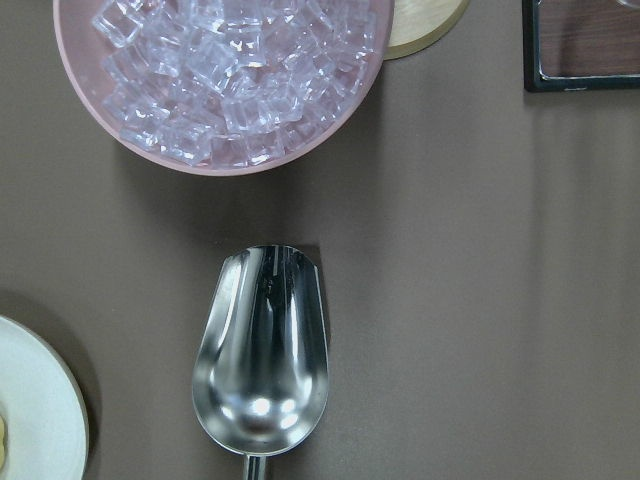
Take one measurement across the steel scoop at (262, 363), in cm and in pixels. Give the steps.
True span ≈ 9.4 cm
Edges: (196, 363), (327, 363)
Apparent span = 327 - 196 = 131 px
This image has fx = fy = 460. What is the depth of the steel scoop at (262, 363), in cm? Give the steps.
Depth = focal length * true span / apparent span = 460 * 9.4 / 131 = 33.0 cm
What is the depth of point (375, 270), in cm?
35.8
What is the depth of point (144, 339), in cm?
36.9
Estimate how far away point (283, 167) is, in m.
0.36
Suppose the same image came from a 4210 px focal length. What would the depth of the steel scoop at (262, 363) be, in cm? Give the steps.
Depth = focal length * true span / apparent span = 4210 * 9.4 / 131 = 302.1 cm
